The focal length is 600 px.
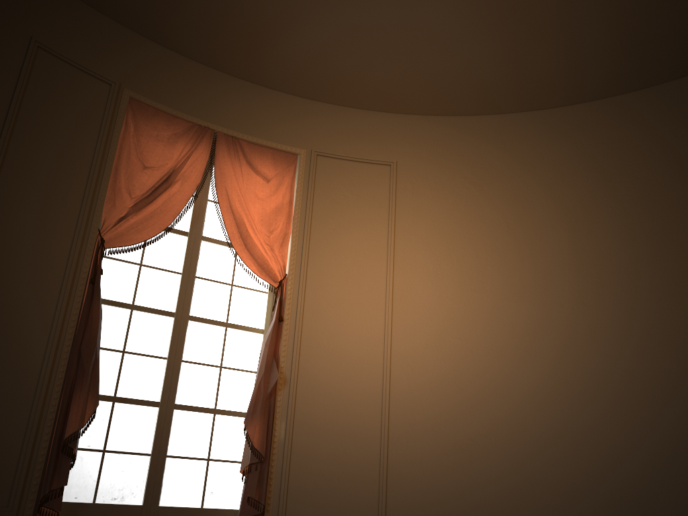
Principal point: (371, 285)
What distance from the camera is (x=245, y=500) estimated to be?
150 inches

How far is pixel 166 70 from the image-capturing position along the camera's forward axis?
4.42 meters

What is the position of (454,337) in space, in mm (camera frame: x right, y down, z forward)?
(610, 383, 4379)

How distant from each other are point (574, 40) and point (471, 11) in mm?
797

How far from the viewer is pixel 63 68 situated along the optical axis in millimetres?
3887

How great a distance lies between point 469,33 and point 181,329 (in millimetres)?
2902

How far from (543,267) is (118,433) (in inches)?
124

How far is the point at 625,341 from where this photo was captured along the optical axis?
409 centimetres

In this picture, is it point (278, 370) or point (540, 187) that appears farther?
point (540, 187)

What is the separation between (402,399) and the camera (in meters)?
4.22

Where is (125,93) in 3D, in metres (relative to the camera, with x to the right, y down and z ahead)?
(-1.72, -1.34, 4.16)

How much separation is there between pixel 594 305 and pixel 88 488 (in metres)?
3.53

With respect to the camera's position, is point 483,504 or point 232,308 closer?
point 483,504

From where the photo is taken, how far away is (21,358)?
3.33m

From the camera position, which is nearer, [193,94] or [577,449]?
[577,449]

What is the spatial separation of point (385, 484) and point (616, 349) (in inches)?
71.9

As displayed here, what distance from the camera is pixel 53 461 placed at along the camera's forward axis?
3.24m

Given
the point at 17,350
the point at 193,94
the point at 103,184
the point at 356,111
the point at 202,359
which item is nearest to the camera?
the point at 17,350

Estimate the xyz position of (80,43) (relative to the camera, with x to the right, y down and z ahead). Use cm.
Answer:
(-196, -163, 402)

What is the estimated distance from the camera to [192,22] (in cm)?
423

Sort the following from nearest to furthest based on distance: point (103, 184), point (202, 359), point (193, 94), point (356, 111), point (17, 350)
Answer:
point (17, 350)
point (103, 184)
point (202, 359)
point (193, 94)
point (356, 111)

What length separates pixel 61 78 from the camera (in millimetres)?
3864

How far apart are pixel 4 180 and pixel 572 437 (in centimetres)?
388
